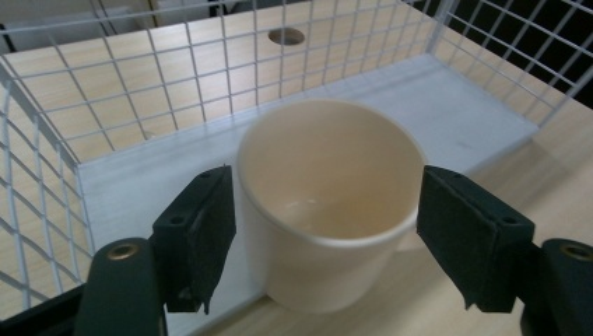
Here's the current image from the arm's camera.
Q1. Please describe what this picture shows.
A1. A pale, round, open container is positioned between two dark gripper fingers, beside a white wire rack with a flat white panel, on a light wood-grain surface.

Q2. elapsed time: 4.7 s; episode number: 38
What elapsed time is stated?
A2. The stated elapsed time is 4.7 s.

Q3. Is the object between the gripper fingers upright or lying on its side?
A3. The object is upright.

Q4. How far away from the viewer does the cream cup located at (x=329, y=203) sit? Report lengths in centimetres.
A4. Roughly 21.5cm

Q5. How far away does pixel (x=126, y=128) sit from the point where this was shot? Report lengths in centimetres.
A5. Roughly 27.5cm

